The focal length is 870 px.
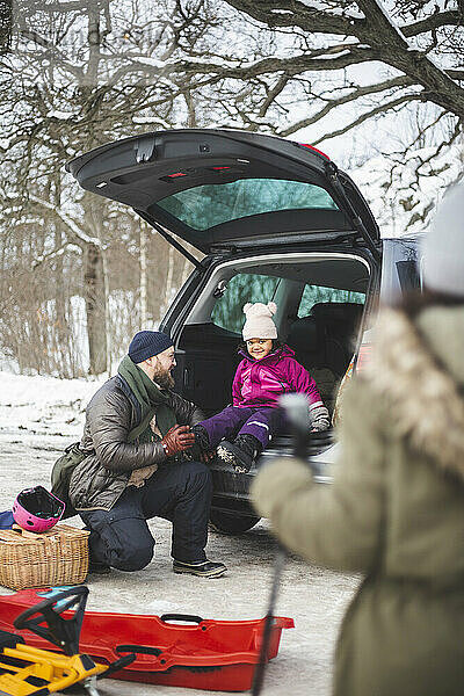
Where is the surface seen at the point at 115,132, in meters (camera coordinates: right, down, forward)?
(-1.78, -3.29, 13.32)

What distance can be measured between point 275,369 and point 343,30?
25.5ft

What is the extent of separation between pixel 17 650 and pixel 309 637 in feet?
4.12

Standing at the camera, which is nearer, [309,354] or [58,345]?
[309,354]

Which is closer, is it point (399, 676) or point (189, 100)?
point (399, 676)

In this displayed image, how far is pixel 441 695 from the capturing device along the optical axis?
155 cm

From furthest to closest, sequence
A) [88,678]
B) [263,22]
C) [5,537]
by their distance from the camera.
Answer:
[263,22]
[5,537]
[88,678]

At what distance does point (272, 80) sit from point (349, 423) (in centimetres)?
1240

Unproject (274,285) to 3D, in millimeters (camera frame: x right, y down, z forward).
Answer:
(283, -415, 5828)

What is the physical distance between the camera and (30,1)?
13.0 meters

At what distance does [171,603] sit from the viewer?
13.5 feet

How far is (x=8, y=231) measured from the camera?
14.0 m

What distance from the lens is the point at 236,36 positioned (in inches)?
522

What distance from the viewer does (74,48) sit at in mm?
13406

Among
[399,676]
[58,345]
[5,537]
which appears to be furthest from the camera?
[58,345]

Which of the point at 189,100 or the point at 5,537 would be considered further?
the point at 189,100

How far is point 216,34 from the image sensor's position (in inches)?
520

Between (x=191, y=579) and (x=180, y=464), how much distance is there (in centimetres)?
60

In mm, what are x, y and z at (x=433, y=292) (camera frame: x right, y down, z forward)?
(359, -98, 1554)

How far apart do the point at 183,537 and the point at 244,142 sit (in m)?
2.08

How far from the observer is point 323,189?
4.45 meters

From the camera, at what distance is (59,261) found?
15.4m

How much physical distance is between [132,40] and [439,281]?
42.9 ft
